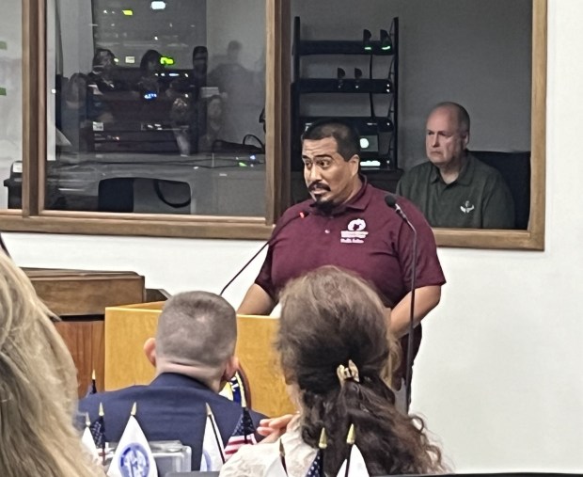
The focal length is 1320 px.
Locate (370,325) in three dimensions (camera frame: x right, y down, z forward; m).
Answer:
(0.16, 0.17, 2.63)

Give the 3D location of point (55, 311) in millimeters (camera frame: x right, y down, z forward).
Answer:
(-764, 238, 4297)

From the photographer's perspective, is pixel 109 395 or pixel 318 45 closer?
pixel 109 395

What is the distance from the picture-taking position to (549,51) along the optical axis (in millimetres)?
5691

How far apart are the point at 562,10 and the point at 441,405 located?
181cm

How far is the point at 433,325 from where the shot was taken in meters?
5.89

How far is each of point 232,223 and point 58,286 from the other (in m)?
2.13

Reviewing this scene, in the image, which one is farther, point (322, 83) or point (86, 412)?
point (322, 83)

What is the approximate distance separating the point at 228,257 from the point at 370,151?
3.36 feet

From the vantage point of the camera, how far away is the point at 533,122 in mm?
5742

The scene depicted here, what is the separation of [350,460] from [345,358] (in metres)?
0.32

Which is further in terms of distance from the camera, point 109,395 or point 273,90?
point 273,90

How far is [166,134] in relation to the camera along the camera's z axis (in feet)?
22.5

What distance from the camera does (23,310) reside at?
1.33m

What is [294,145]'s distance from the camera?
6.45m

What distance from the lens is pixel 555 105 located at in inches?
223

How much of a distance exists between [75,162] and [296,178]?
4.24ft

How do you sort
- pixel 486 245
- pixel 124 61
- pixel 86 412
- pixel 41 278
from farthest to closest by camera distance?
pixel 124 61
pixel 486 245
pixel 41 278
pixel 86 412

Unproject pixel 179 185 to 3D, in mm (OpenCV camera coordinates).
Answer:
(-578, -271, 6816)

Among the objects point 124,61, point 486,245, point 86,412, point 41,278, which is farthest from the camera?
point 124,61

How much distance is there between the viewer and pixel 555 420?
570 cm

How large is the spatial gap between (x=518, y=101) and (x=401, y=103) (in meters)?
0.68

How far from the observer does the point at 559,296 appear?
5.65m
